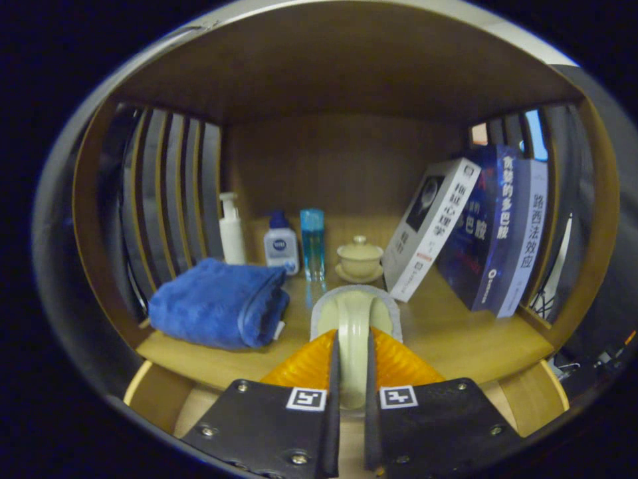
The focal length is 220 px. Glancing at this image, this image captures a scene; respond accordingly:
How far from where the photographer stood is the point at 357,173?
0.40m

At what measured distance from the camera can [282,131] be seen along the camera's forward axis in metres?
0.39

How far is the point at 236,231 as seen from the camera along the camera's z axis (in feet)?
1.25

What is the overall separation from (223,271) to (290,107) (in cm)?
34.2

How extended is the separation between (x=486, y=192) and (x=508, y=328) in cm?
21.5

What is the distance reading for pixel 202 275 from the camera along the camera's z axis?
0.28m

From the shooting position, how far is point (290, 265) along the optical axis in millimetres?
399

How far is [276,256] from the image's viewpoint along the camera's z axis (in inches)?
15.45

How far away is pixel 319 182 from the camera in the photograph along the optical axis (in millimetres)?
416

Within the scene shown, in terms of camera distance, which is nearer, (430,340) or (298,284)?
(430,340)

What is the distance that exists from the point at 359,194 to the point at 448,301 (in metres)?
0.28

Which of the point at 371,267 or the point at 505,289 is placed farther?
the point at 371,267

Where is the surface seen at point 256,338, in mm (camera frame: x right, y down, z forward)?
(-69, 113, 196)

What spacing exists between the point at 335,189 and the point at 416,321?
1.008 feet

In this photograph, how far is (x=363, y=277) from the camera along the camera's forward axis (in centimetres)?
35.2

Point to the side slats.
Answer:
[171,192]

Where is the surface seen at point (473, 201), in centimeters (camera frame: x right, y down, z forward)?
(21.8, -6.6, 25.2)

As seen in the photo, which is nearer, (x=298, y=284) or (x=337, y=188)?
(x=298, y=284)
